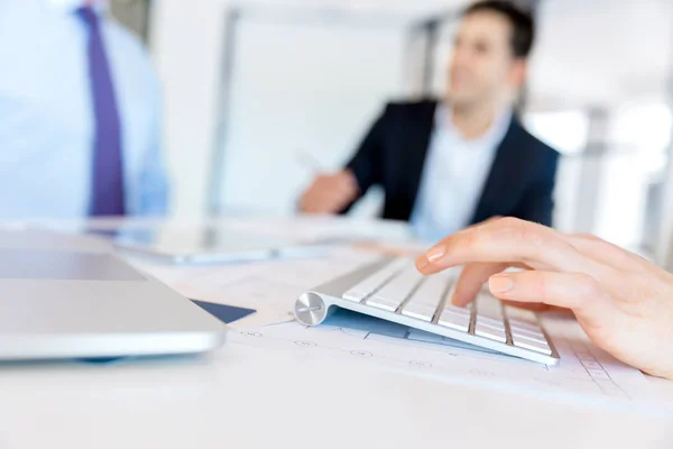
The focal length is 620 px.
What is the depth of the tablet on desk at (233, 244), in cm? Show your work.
Edges: (114, 243), (328, 249)
True span ≈ 28.3 cm
Apparent span = √((328 - 114)² + (249 - 243)²) = 214 px
Depth = focal length · true span / apparent span = 620 · 28.3 / 214 = 82.0 cm
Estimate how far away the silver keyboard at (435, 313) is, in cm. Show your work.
Edges: (294, 303), (553, 344)
True span ≈ 18.6 cm
Apparent span = √((553 - 294)² + (344 - 303)²) = 262 px
Depth = focal length · true span / apparent span = 620 · 18.6 / 262 = 44.0 cm
